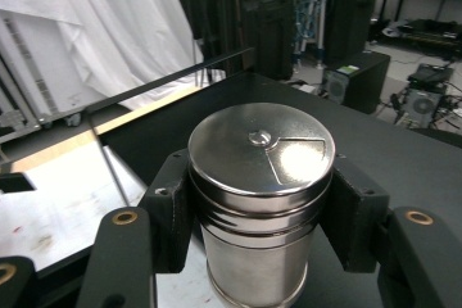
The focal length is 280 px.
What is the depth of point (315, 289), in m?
0.15
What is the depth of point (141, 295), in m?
0.05
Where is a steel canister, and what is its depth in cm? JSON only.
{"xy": [261, 145], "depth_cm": 7.9}
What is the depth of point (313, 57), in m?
2.43
